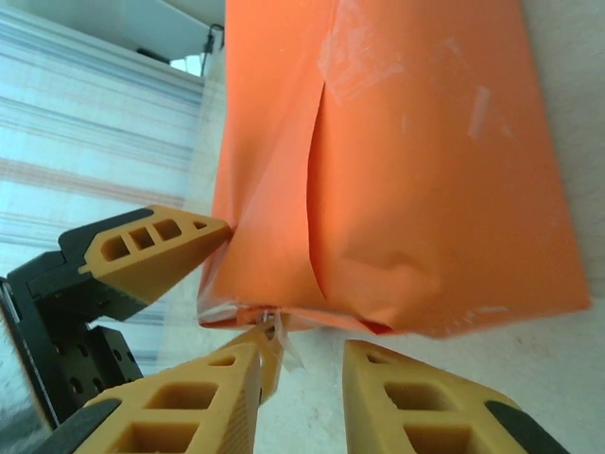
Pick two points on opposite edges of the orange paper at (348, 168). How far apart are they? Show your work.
Physical size ≈ 15.0 cm
Opposite edges: (218, 168), (558, 168)
Size in pixels = 558 − 218 = 340 px
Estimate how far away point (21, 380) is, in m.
0.131
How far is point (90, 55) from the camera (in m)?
0.676
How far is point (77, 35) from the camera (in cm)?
65.4
